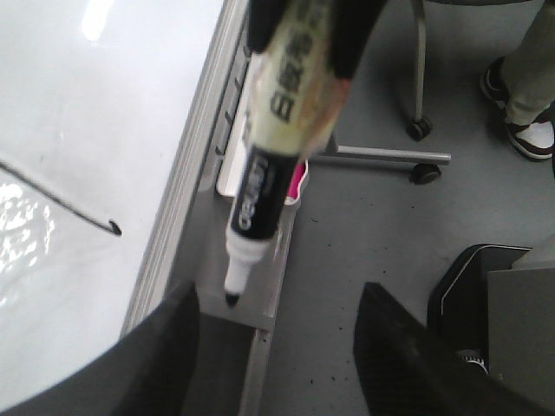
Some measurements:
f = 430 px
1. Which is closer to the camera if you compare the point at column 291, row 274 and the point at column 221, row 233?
the point at column 221, row 233
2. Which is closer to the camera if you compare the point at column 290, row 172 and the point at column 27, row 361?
the point at column 290, row 172
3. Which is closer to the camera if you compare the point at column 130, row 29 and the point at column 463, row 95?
the point at column 130, row 29
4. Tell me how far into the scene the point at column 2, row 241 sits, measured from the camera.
about 21.3 centimetres
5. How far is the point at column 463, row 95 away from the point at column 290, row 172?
about 115.8 centimetres
